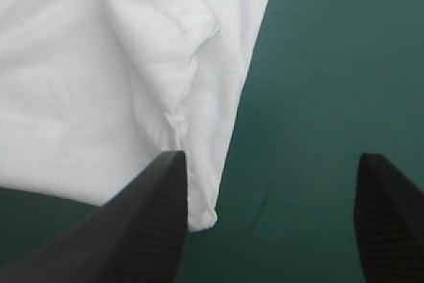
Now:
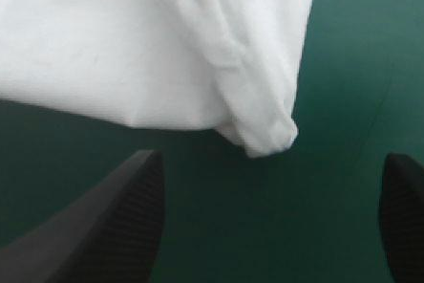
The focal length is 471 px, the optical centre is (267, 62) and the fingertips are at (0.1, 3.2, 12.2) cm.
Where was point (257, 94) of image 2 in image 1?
[196, 196]
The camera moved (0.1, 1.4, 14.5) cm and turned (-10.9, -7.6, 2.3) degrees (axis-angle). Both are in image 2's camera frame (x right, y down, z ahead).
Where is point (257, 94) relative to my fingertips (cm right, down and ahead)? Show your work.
In image 1: (196, 196)
Lens distortion: small
With the camera's turn undone = (196, 196) rotated by (10.9, 7.6, -2.3) degrees = (264, 103)
Parallax in y = 103 - 94 = 9 px, too small to triangulate
Estimated depth: about 14.5 cm
Right of the camera = (x - centre x) * depth / focal length = (257 - 267) * 14.5 / 471 = -0.3 cm
Down from the camera = (y - centre y) * depth / focal length = (94 - 62) * 14.5 / 471 = 1.0 cm
From the fingertips = (right, down, depth) - fingertips = (-0.3, 1.0, 14.5) - (0.1, 3.2, 12.2) = (-0.4, -2.2, 2.3) cm
Between the fingers? no
